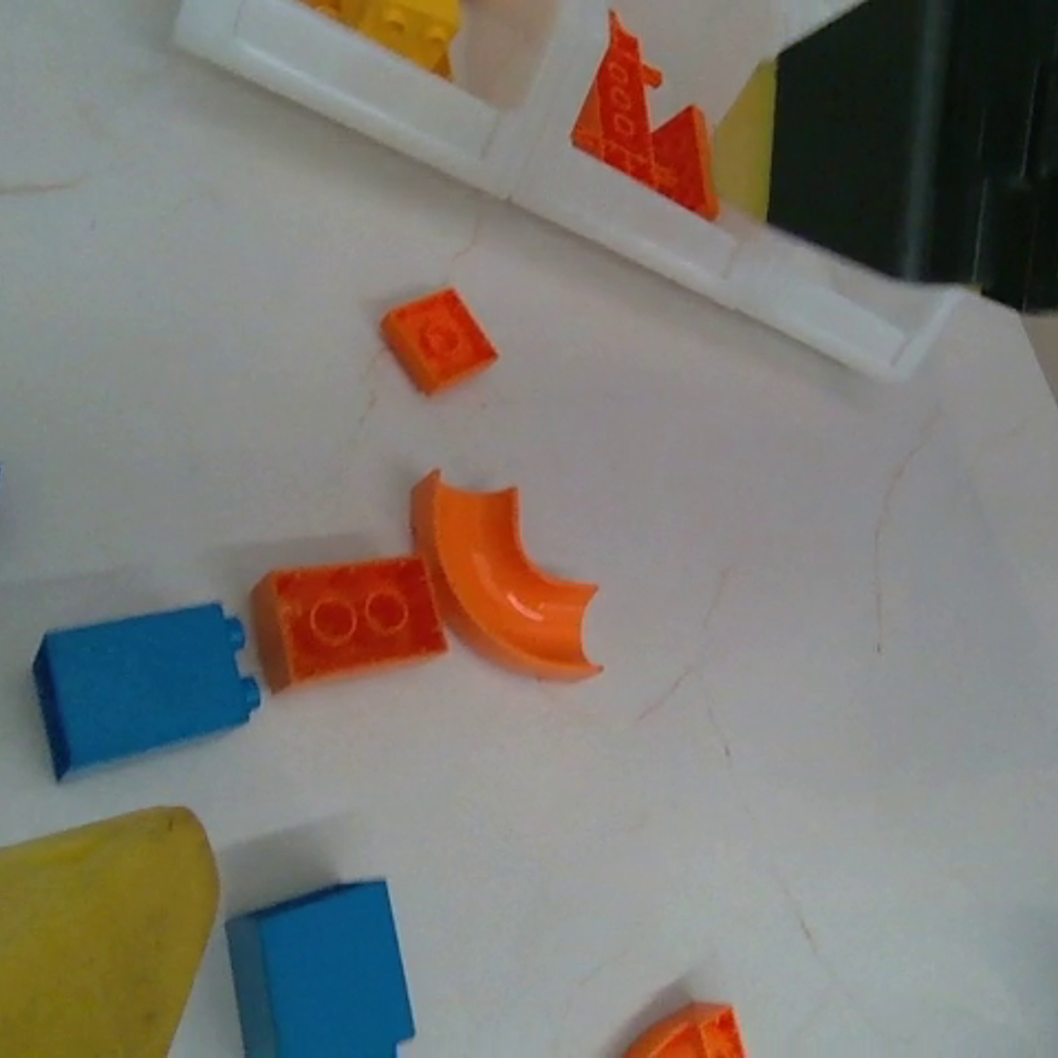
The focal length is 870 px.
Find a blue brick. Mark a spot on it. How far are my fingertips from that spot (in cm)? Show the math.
Where the fingertips would meet: at (643, 850), depth: about 9.4 cm
Blue brick: at (135, 684), depth: about 19.9 cm
Ahead = object depth - fingertip depth = 19.9 - 9.4 = 10.5 cm
Right of the fingertips: about -11.6 cm
Down from the fingertips: about 0.1 cm
Distance = sqrt(ahead^2 + right^2 + down^2) = sqrt(10.5^2 + (-11.6)^2 + 0.1^2) = 15.6 cm
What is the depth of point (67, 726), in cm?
18.9
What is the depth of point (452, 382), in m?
0.309
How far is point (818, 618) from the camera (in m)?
0.403
